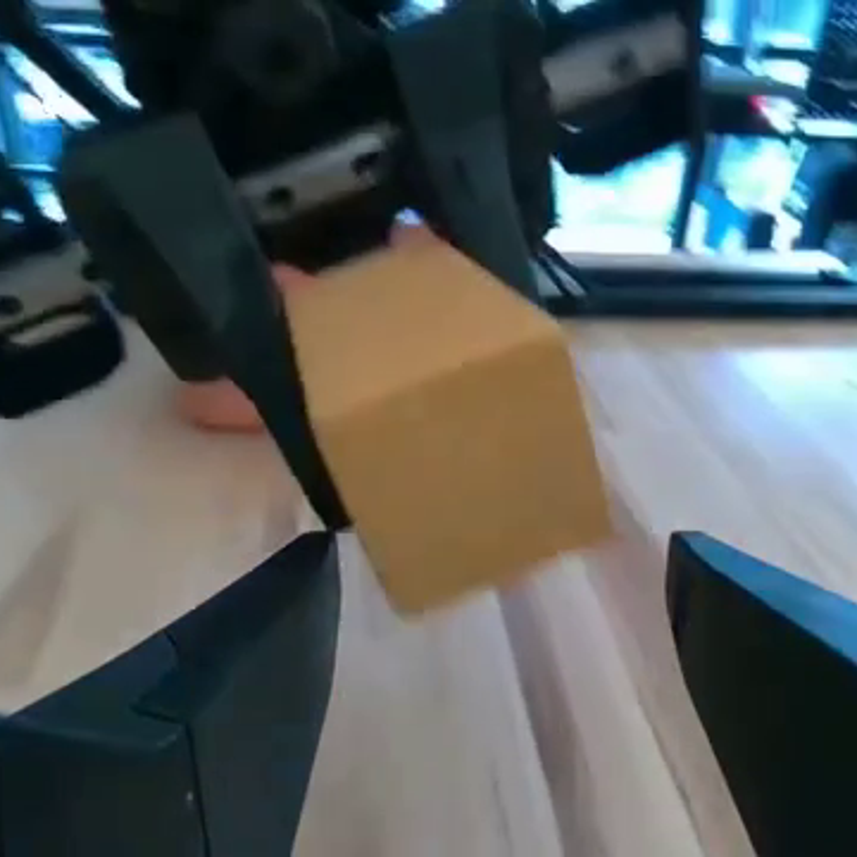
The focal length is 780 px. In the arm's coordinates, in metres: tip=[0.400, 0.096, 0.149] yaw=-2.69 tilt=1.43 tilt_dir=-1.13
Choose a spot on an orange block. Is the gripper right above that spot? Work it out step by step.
Orange block: pixel (448, 417)
Going straight down, the gripper lands at: (513, 563)
Gap right in the picture ≈ -0.011 m
Gap up in the picture ≈ -0.012 m (measured in the arm's xy plane; from this camera angle, the point appears above the landing spot)
Picture right, in the arm's axes = (cos(yaw), sin(yaw)) = (cos(-2.69), sin(-2.69)) = (-0.900, -0.436)
Picture up, in the arm's axes = (-sin(yaw), cos(yaw)) = (0.436, -0.900)
Move = gap right × picture right + gap up × picture up = -0.011 × (-0.900, -0.436) + (-0.012) × (0.436, -0.900) = (0.005, 0.016) m
Target = tip + move = (0.400, 0.096) + (0.005, 0.016) = (0.405, 0.112) m
Distance to move = √(0.005² + 0.016²) = 0.017 m
Lined up (within 0.02 m)? 0.017 < 0.02, so yes
